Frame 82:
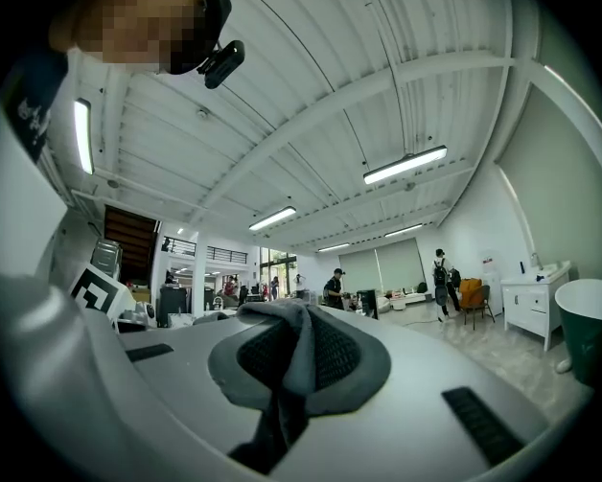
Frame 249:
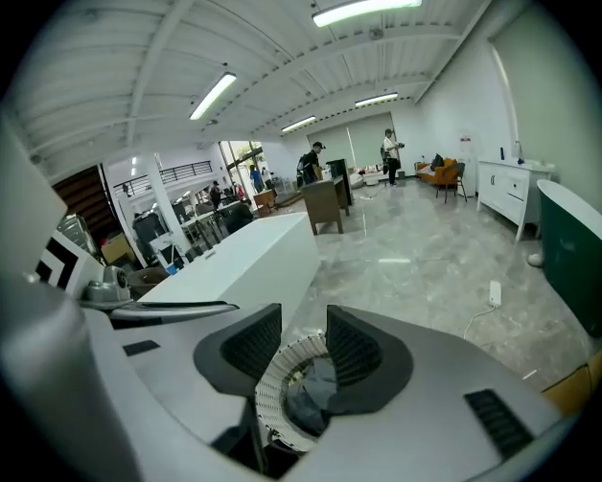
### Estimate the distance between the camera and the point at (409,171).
Close to 4.04 m.

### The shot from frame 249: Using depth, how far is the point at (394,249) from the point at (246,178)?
Approximately 5.30 m.

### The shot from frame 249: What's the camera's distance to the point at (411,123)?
That's 3.12 m.

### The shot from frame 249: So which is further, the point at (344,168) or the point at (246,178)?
I think the point at (246,178).

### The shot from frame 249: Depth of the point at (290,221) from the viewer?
Depth: 1.24 m.

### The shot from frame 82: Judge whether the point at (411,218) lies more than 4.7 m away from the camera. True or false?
false

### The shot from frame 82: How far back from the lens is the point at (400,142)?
The point at (400,142) sits about 1.45 m away.

